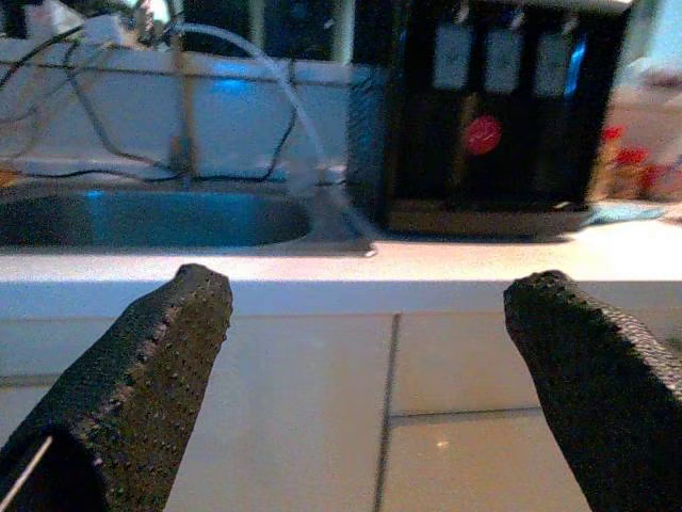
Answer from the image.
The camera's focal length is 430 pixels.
the surface at (347, 238) distance to camera ... 0.508 m.
the black appliance near (490, 118) camera range ... 0.534 m.
the surface at (585, 204) vs the surface at (638, 486) farther ... The surface at (585, 204).
the surface at (619, 406) depth value ... 0.066 m.
3D distance between the black appliance near (490, 118) and the surface at (638, 486) ... 0.530 m.
the surface at (357, 200)/the surface at (411, 469) closer to camera ... The surface at (411, 469).
camera-to-surface at (493, 83) distance ... 0.517 m.
